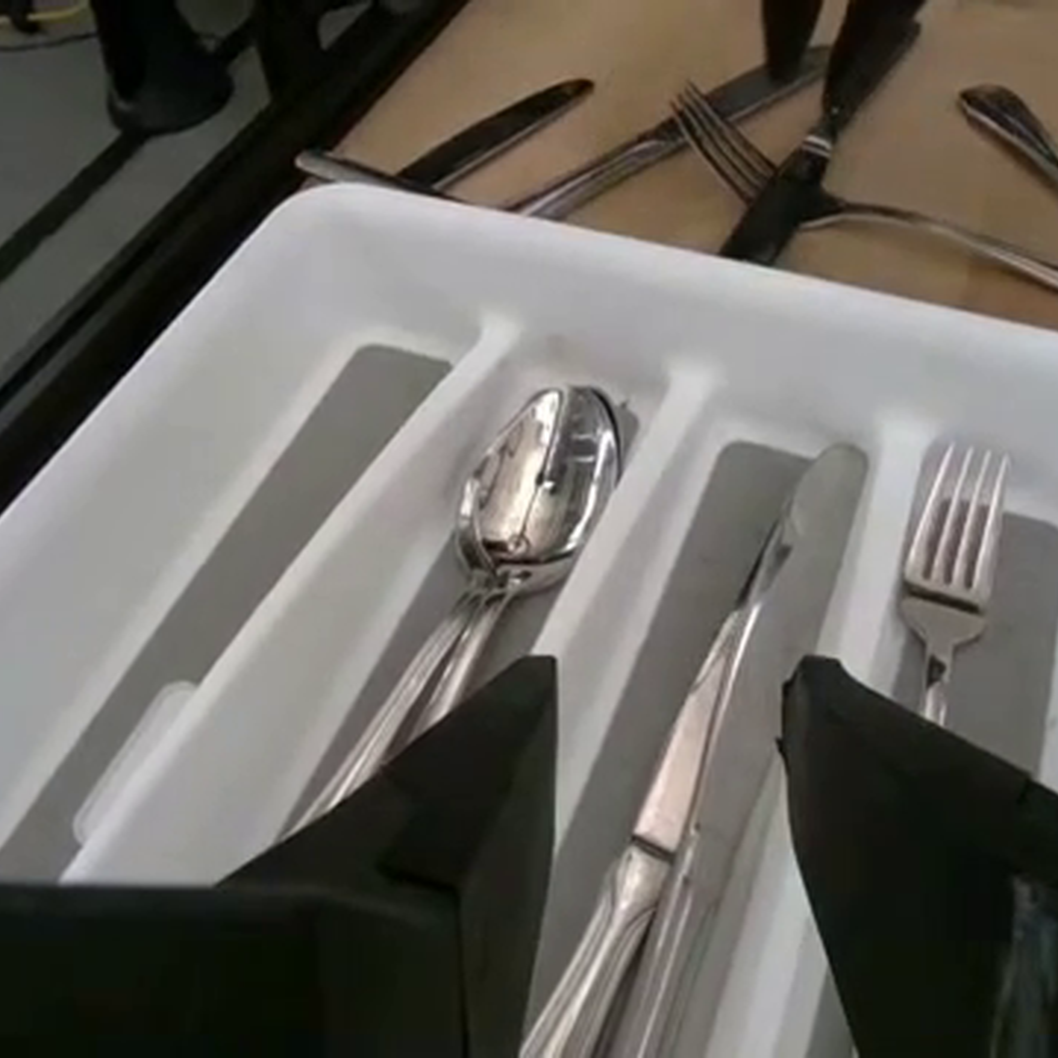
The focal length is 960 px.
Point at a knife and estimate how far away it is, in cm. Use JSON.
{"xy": [715, 753], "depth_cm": 21.5}
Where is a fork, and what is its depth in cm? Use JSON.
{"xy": [950, 556], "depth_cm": 24.0}
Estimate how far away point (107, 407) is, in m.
0.23
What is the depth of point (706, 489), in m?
0.26
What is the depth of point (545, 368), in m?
0.29
